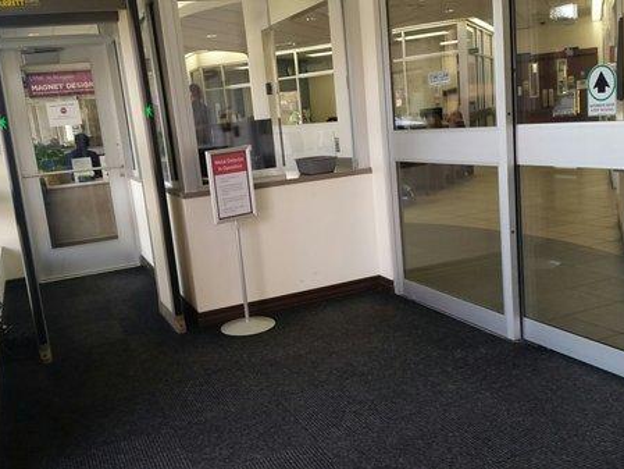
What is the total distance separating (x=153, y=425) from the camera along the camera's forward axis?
3109 millimetres

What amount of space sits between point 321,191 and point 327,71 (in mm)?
969

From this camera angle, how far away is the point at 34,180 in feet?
20.1

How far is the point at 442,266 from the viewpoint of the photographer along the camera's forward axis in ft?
15.0

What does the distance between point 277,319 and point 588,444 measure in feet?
7.79

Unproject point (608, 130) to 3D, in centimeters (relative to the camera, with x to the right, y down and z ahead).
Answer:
(137, -48, 299)

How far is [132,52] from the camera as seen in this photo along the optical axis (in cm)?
409

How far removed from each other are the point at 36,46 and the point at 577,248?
4958 millimetres

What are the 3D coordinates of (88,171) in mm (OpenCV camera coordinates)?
(-2225, -621, 6299)

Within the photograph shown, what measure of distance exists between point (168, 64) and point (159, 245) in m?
1.25

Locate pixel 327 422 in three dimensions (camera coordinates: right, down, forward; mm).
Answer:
(71, 879, 2990)

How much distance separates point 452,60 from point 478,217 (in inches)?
39.4

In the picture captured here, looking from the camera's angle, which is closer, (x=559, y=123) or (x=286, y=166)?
(x=559, y=123)

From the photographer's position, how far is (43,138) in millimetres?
6101

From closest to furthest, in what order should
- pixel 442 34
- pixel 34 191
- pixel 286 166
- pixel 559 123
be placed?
pixel 559 123
pixel 442 34
pixel 286 166
pixel 34 191

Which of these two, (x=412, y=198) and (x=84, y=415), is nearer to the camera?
(x=84, y=415)

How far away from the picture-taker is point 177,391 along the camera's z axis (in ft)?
11.4

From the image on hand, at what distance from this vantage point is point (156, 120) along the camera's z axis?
14.5ft

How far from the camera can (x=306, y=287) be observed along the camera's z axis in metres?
4.84

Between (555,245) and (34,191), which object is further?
(34,191)

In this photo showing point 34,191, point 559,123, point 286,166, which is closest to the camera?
point 559,123

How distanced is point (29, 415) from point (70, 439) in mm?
427

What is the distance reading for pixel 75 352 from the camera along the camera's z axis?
13.8ft
